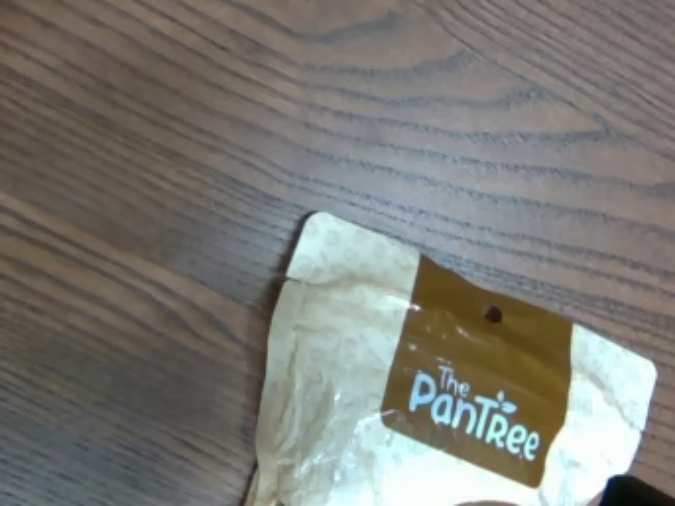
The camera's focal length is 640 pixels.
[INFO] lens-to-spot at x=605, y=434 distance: 245 mm
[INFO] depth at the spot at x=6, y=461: 220 mm
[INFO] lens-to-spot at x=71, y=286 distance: 222 mm
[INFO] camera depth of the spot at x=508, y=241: 251 mm
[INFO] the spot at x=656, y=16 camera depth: 258 mm
